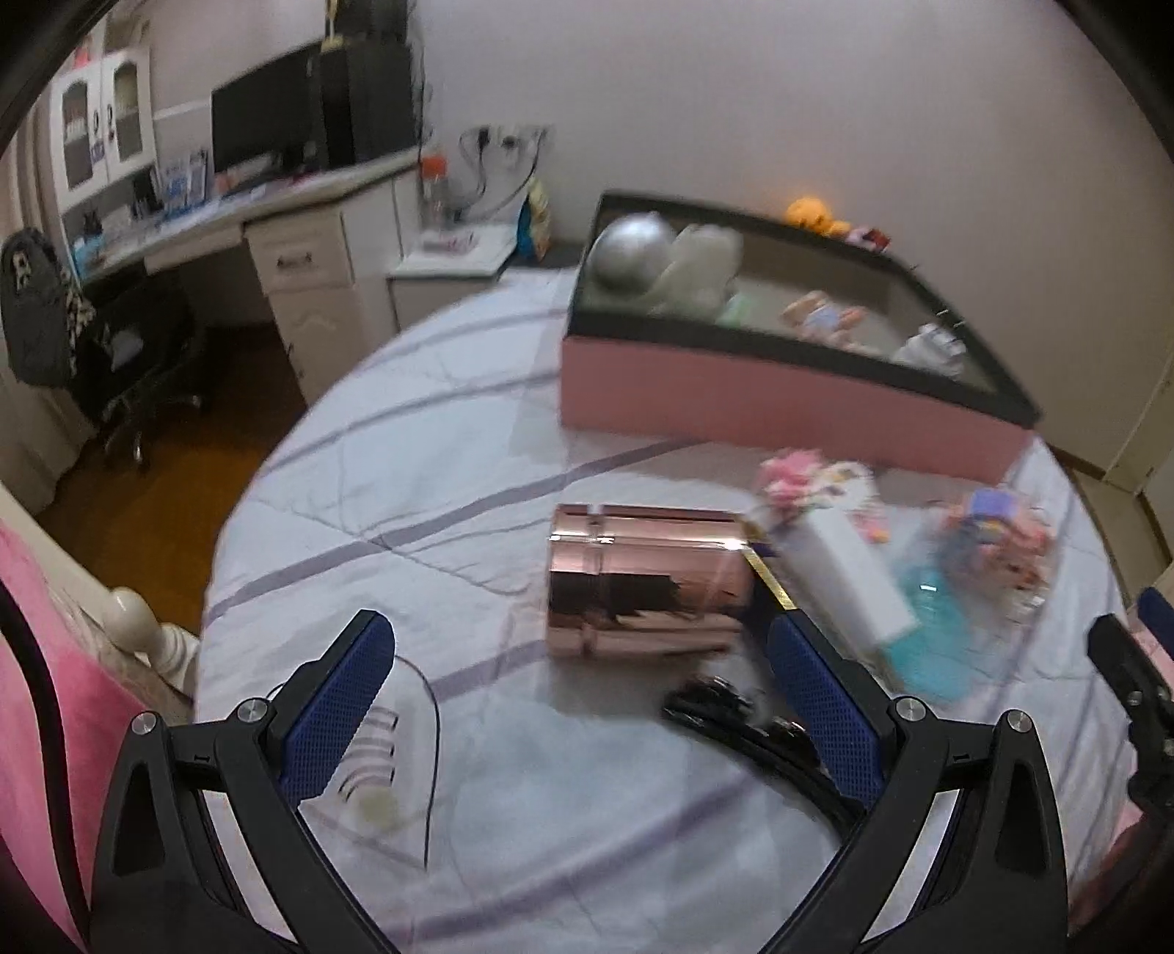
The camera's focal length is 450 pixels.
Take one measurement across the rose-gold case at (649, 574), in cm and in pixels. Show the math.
Actual size ≈ 3.9 cm
Edges: (648, 654), (651, 508)
Size in the image = √((651 - 648)² + (654 - 508)²) = 146 px
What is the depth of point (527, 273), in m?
1.01
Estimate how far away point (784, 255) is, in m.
0.31
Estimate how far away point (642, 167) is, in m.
1.01
